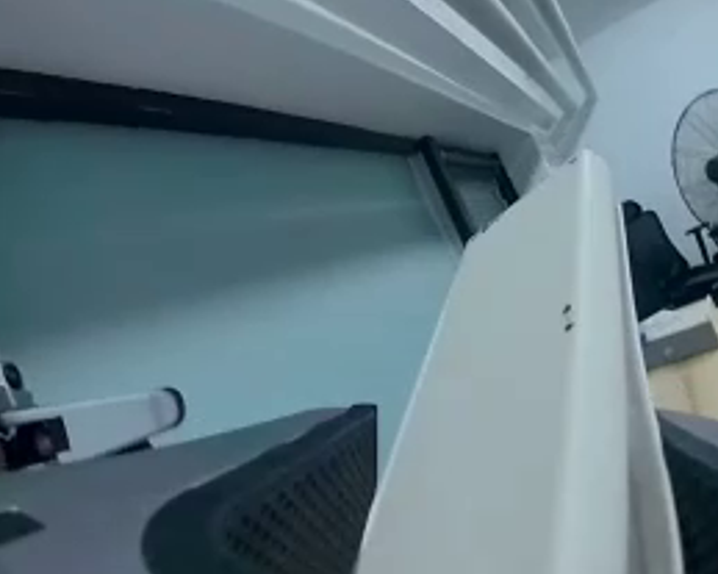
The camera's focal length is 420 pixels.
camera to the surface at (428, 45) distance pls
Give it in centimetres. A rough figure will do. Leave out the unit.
133
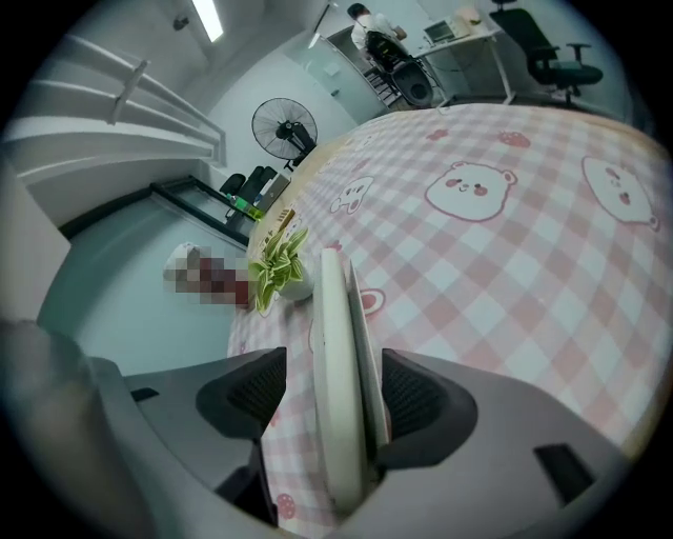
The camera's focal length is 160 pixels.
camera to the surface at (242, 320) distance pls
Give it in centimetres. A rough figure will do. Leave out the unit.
35
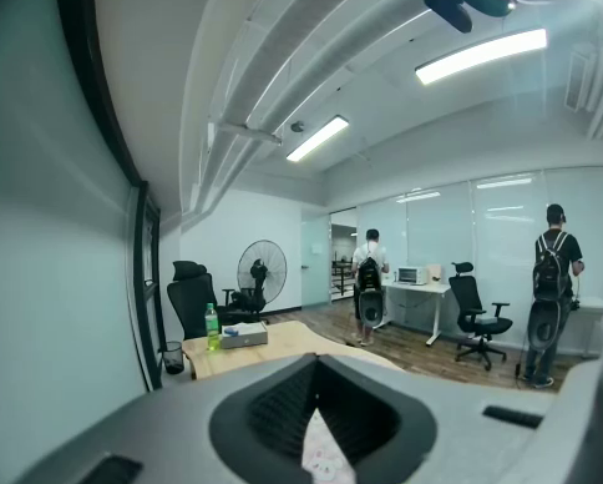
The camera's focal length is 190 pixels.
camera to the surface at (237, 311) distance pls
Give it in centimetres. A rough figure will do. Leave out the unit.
266
